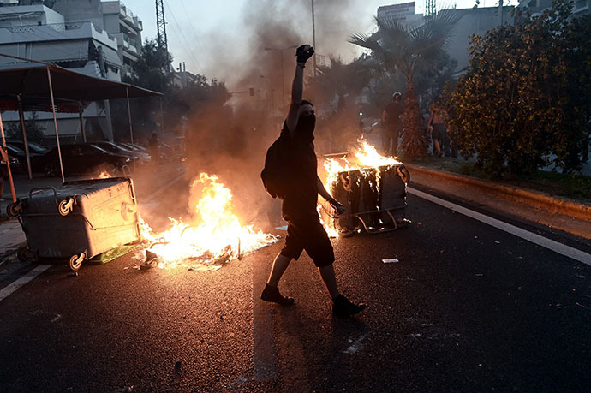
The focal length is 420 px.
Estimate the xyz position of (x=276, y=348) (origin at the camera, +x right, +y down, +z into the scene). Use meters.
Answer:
(-0.13, 1.04, 2.85)

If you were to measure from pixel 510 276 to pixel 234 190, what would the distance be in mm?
7162

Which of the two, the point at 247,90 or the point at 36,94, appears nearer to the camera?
the point at 36,94

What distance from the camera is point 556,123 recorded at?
668 centimetres

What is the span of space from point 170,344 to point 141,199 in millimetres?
7045

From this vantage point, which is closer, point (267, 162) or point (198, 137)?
point (267, 162)

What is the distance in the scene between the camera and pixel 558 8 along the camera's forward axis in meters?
7.03

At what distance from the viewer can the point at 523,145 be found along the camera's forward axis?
7.11 m

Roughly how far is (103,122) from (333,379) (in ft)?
129

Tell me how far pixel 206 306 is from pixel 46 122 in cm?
4098

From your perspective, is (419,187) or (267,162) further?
(419,187)

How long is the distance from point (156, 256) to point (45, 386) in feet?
7.48

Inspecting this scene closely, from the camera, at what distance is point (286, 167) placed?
332 centimetres

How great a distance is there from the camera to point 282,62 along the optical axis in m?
44.7

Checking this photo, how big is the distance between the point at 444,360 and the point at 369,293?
1.11m

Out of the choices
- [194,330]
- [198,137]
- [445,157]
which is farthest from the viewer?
[198,137]

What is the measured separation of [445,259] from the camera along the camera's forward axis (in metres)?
4.47

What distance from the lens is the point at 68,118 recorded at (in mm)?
37406

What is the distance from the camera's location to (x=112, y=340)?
309cm

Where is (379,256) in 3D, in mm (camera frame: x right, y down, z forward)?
(945, 671, 4676)

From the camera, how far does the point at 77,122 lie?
37.7m

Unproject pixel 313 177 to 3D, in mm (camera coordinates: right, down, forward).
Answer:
(144, -154, 3416)

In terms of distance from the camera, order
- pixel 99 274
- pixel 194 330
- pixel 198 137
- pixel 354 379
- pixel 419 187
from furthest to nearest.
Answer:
pixel 198 137, pixel 419 187, pixel 99 274, pixel 194 330, pixel 354 379
